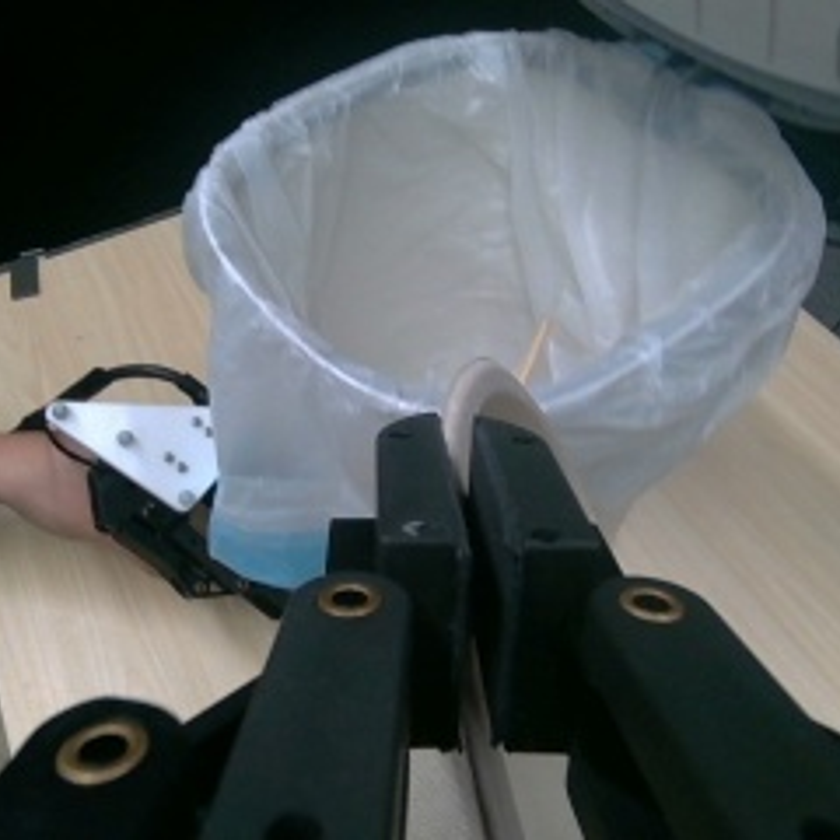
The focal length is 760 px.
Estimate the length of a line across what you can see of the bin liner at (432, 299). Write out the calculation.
True span: about 21.4 cm
Edges: (211, 336), (822, 234)
Span in pixels = sqrt((822 - 211)^2 + (336 - 234)^2) = 619 px
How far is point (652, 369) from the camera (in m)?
0.228
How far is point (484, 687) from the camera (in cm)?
8.3
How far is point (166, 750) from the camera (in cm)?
5.4
